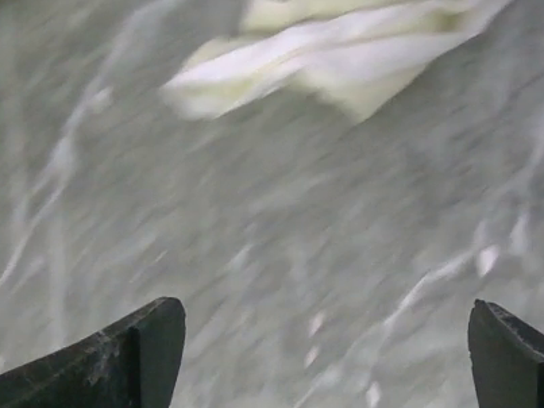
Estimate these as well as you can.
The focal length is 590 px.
A string stretched from the surface at (64, 122) to the surface at (400, 46) would measure 16.8 cm.
The surface at (266, 27) lies at a distance from the surface at (535, 366) of about 20.0 cm.
The surface at (39, 223) has a depth from the camera of 30.2 cm.
The estimated depth of the surface at (346, 95) from the camera is 23.1 cm.
The surface at (535, 366) lies at roughly 9.1 cm from the camera.
